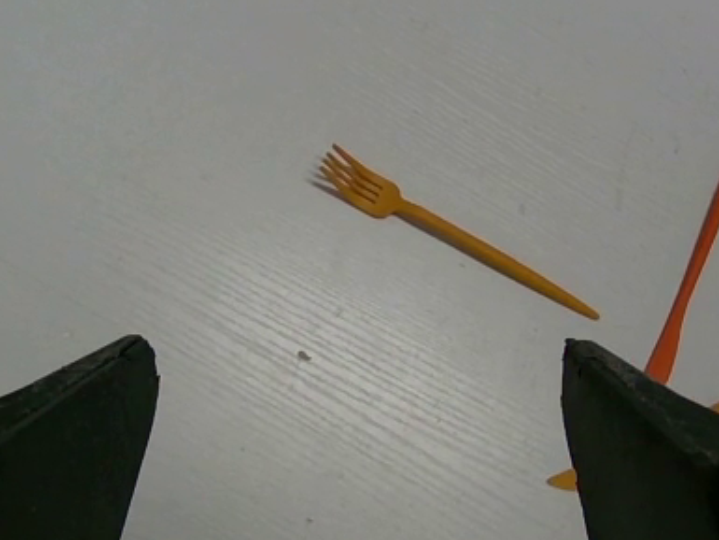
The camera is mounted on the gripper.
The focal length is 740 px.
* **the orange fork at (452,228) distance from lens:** 41 cm
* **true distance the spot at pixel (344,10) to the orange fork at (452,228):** 15 cm
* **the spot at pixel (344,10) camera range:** 43 cm
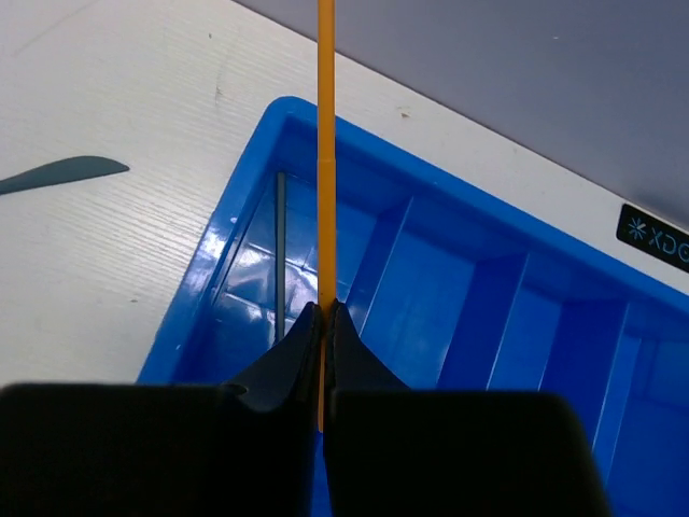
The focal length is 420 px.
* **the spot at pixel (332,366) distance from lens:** 9 cm
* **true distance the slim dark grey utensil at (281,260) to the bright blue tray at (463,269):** 13 cm
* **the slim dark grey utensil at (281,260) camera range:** 28 cm
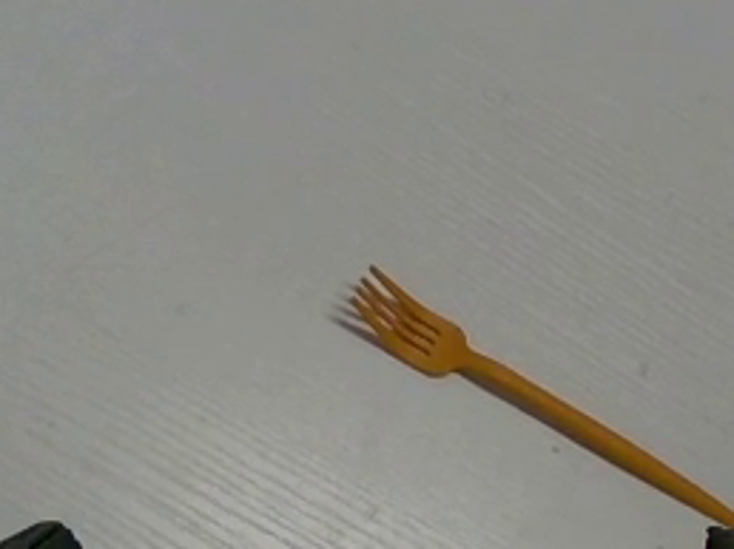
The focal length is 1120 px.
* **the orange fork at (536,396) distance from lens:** 41 cm
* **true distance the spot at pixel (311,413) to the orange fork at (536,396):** 9 cm
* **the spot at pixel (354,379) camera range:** 40 cm
